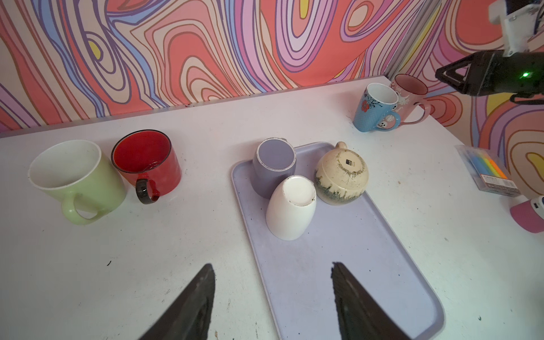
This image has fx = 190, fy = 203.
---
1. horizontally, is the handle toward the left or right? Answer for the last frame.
Left.
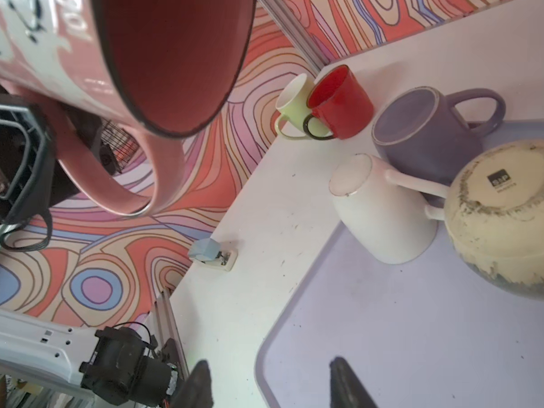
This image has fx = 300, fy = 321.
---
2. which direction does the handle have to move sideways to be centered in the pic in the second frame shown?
Left.
